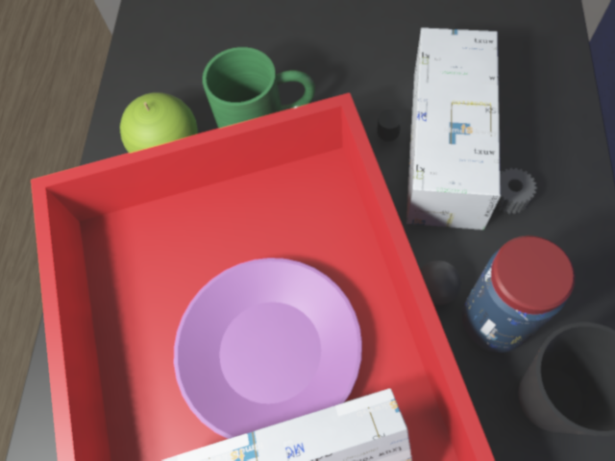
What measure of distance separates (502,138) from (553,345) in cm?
24.2

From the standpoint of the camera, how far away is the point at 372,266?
550mm

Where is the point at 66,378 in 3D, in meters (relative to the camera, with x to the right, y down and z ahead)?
(-0.186, 0.115, 0.456)

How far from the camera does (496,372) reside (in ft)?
1.656

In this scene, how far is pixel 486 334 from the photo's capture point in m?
0.477

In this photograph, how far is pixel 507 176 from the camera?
55.8cm

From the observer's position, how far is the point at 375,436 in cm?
39.8

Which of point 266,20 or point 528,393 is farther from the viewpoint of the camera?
point 266,20

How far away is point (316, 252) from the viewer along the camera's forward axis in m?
0.561

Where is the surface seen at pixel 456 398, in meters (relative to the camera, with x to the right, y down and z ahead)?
(0.110, 0.123, 0.427)

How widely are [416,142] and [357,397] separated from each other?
230 mm

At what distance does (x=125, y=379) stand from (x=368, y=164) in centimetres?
28.8

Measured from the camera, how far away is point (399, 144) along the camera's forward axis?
0.607 meters

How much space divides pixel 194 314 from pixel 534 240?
29.2 centimetres

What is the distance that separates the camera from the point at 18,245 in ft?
3.127

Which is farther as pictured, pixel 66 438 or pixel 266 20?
pixel 266 20

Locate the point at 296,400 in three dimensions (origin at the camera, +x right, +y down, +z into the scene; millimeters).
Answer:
(-9, 145, 498)

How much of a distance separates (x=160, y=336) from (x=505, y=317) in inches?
11.91

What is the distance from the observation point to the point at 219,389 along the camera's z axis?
505mm

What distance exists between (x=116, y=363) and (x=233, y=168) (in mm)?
213
